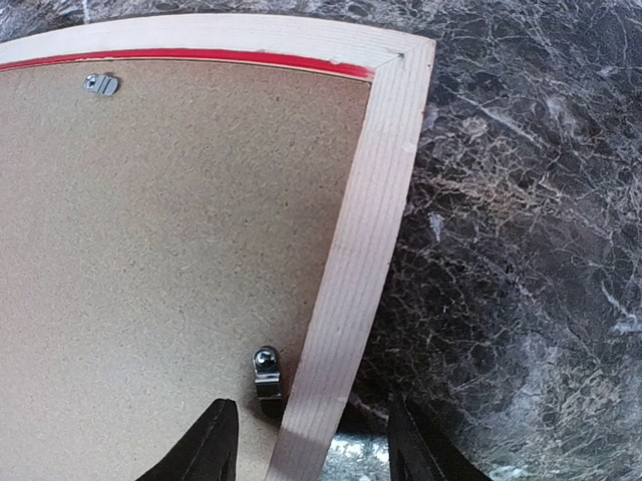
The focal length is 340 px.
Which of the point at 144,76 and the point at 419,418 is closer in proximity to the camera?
the point at 419,418

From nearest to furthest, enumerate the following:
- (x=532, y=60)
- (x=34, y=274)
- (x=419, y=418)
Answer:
(x=419, y=418), (x=532, y=60), (x=34, y=274)

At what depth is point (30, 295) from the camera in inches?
4.76

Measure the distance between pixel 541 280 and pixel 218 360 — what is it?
112mm

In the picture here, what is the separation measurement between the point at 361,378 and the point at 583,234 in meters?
0.093

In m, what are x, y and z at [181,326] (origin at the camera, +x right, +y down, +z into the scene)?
(-0.045, 0.029, 0.109)

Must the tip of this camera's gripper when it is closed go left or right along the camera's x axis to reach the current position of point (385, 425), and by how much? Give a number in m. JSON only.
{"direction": "right", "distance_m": 0.025}

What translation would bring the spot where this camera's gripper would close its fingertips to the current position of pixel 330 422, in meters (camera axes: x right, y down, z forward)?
(0.005, 0.005, 0.004)

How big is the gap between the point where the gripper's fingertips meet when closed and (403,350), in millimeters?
36

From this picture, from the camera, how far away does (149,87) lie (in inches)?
4.51

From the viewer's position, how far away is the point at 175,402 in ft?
0.357

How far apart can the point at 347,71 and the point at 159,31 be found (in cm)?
7.8

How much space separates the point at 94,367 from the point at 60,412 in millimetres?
42

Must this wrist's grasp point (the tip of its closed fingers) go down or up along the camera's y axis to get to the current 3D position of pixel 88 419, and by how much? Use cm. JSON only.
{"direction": "down", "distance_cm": 2.6}

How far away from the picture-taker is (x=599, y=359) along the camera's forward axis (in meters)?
0.092

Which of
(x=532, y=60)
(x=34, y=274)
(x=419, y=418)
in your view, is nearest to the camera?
(x=419, y=418)

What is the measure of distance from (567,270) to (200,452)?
0.401 feet

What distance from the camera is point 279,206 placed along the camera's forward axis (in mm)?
106

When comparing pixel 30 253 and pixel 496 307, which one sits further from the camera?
pixel 30 253

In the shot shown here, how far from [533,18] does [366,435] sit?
17.2 centimetres

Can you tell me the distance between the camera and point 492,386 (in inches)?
3.91

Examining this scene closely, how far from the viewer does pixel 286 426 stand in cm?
10.0

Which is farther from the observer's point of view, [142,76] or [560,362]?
[142,76]

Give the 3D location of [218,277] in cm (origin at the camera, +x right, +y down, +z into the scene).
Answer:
(-3.0, 1.2, 10.8)

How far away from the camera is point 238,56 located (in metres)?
0.107

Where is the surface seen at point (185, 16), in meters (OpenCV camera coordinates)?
(-0.050, -0.088, 0.109)

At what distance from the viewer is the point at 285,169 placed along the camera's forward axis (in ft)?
0.347
